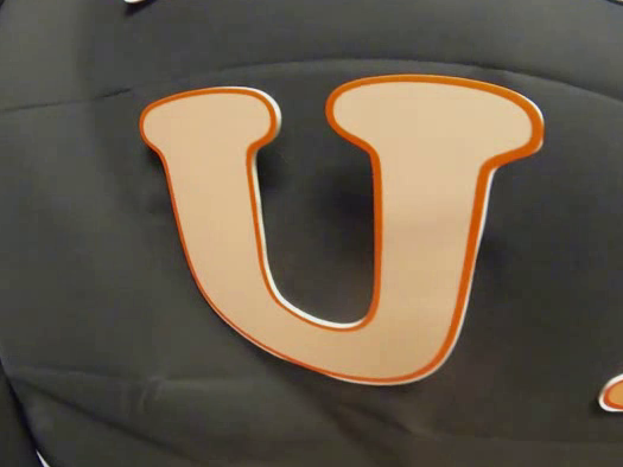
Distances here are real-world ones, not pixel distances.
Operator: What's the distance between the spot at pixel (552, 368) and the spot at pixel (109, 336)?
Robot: roughly 52.3 cm
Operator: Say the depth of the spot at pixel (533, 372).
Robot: roughly 30.6 cm
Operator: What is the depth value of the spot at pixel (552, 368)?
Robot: roughly 29.8 cm
